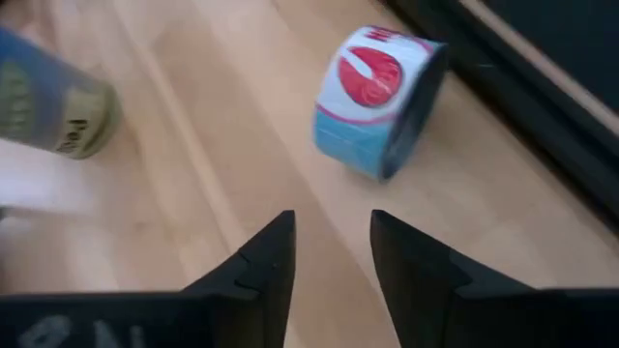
The along-axis distance from the fingertips to the can at x=59, y=104 works out to 111 mm.
Getting the TCP in line with the can at x=59, y=104 takes 174 mm to the left and 26 mm up.
